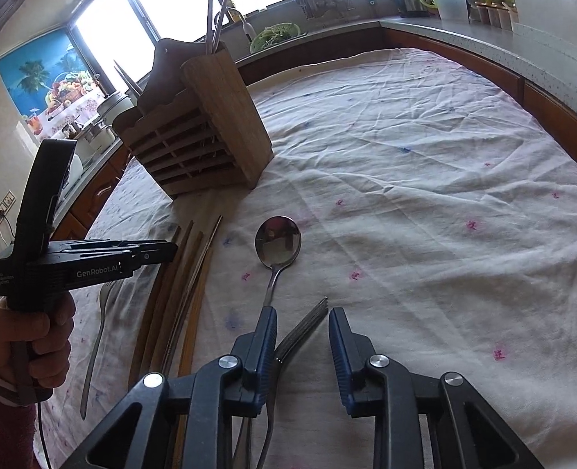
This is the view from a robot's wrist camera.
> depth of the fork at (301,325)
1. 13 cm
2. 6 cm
1
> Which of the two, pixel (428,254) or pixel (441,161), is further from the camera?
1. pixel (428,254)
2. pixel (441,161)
2
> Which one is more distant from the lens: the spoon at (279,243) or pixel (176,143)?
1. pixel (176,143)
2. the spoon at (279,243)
1
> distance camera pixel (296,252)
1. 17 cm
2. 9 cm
1
